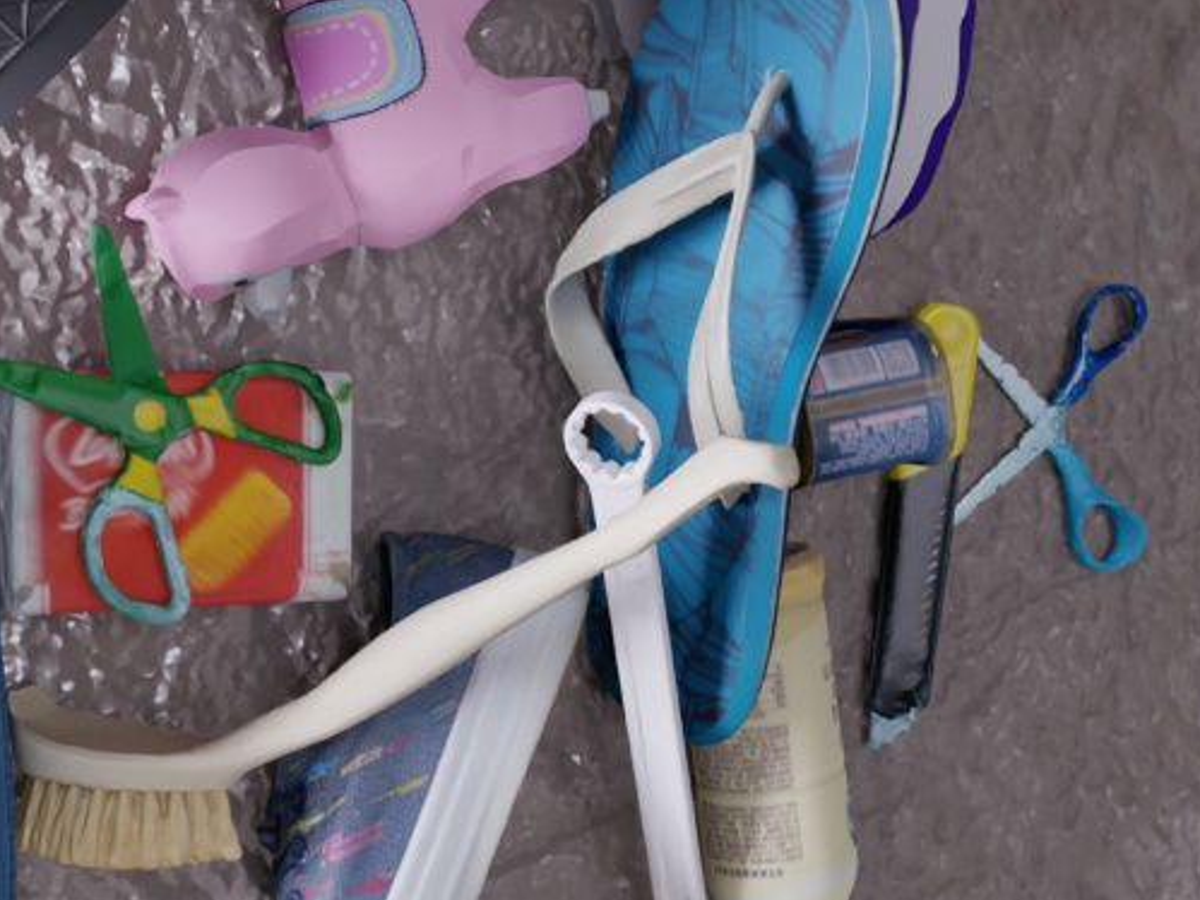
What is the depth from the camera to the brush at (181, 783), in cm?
67.8
